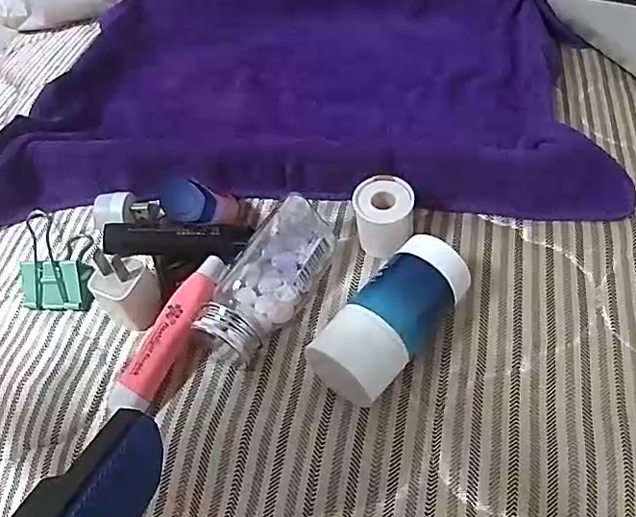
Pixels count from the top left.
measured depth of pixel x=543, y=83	32 centimetres
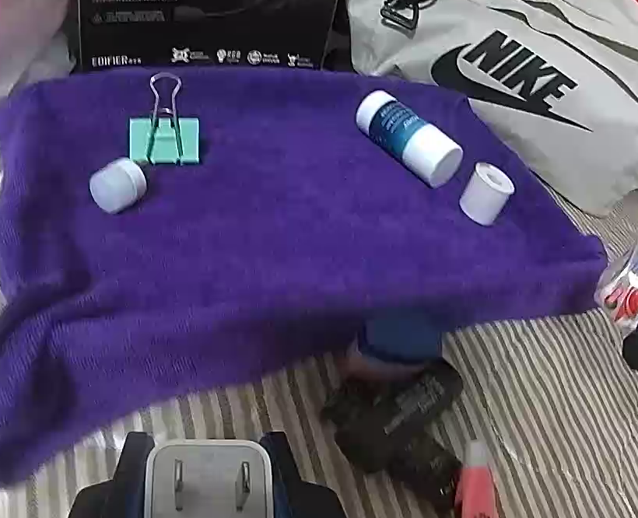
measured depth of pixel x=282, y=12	36 centimetres
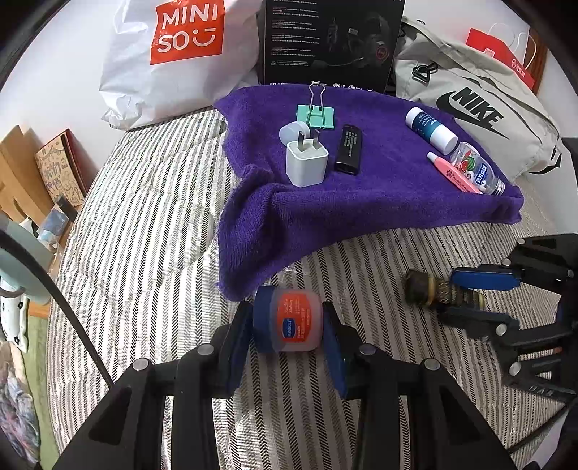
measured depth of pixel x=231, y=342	8 centimetres
